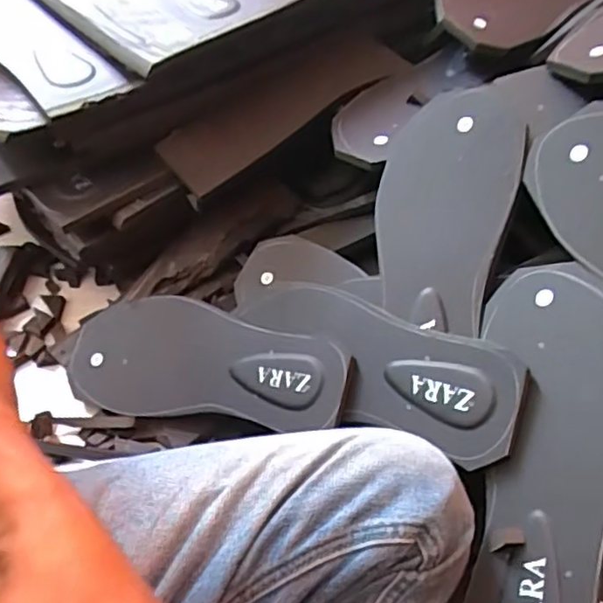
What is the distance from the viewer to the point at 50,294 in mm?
625

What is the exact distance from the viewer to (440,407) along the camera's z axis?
40.4cm

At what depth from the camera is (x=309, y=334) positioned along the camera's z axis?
1.554 ft

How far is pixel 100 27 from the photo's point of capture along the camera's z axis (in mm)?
564

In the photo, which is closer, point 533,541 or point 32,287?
point 533,541

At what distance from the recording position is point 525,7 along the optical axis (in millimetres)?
615

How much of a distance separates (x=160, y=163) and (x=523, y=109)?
304mm

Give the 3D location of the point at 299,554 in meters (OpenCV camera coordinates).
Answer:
(-0.001, 0.134, 0.326)

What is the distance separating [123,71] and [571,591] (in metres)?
0.492

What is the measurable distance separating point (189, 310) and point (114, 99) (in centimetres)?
18.1

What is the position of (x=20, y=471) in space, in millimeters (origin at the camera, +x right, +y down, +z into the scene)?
(-102, 62, 233)

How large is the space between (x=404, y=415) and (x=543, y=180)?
18.7 cm

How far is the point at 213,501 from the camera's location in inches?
13.79

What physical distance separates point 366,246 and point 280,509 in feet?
0.872

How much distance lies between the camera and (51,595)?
197mm

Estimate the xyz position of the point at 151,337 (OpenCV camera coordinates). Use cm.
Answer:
(-12.4, 3.1, 53.2)

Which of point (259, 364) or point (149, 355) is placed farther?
point (149, 355)

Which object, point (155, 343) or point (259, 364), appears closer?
point (259, 364)

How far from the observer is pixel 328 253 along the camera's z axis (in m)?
0.536

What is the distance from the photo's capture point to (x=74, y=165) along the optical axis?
0.573m

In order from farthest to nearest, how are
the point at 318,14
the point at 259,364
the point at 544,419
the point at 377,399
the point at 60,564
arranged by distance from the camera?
the point at 318,14, the point at 259,364, the point at 377,399, the point at 544,419, the point at 60,564

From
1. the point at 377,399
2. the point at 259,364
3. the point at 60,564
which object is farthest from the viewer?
the point at 259,364

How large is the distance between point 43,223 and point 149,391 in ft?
0.619
